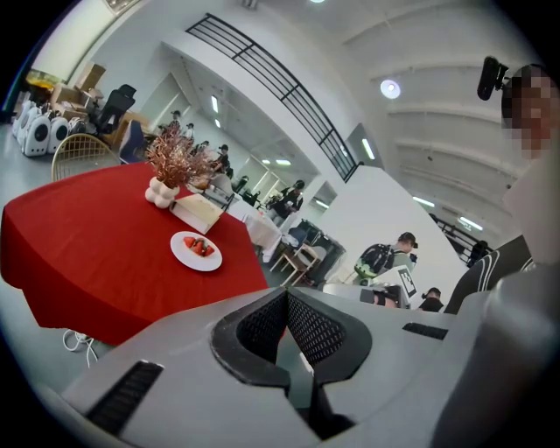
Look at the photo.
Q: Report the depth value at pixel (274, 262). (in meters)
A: 2.20
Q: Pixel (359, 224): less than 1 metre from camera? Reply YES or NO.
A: NO
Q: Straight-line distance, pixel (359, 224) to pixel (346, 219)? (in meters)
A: 0.38
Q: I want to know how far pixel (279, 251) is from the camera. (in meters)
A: 2.40
